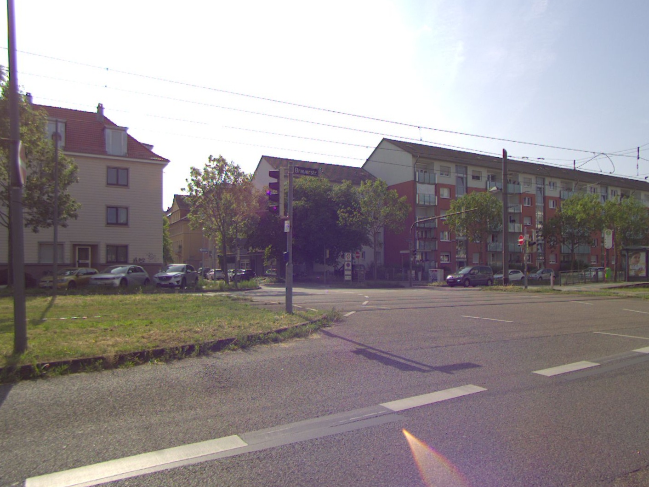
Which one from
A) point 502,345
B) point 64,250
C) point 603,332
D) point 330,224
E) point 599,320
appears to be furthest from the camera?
point 330,224

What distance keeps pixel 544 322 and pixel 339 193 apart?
112ft

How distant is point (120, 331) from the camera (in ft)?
24.5

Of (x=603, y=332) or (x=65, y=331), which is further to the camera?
(x=603, y=332)

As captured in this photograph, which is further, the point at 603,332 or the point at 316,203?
the point at 316,203

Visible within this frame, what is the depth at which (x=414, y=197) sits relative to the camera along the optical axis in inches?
2179

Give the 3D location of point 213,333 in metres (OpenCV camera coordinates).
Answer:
(-1.88, 1.45, 7.51)

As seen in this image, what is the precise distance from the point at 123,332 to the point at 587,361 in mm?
7253

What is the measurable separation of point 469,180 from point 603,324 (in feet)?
172

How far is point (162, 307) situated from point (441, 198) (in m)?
50.0

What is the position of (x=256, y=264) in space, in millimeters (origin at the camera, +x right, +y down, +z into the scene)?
(-8829, 2589, 58002)

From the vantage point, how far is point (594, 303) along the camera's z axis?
1542 cm

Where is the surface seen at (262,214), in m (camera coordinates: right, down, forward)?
(-5.94, -2.66, 43.02)

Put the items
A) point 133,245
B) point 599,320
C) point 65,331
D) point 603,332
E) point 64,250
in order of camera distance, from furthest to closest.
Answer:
point 133,245 → point 64,250 → point 599,320 → point 603,332 → point 65,331

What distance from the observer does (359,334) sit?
27.9 feet

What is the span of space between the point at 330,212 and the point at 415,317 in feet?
109

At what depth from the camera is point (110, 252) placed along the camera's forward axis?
1413 inches

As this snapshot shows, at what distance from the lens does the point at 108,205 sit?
3937cm

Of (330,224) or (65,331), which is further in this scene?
(330,224)

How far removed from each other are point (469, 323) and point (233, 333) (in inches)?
219

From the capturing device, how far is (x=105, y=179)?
117 feet

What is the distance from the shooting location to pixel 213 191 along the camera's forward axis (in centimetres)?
3273

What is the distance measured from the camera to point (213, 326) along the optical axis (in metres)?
8.10
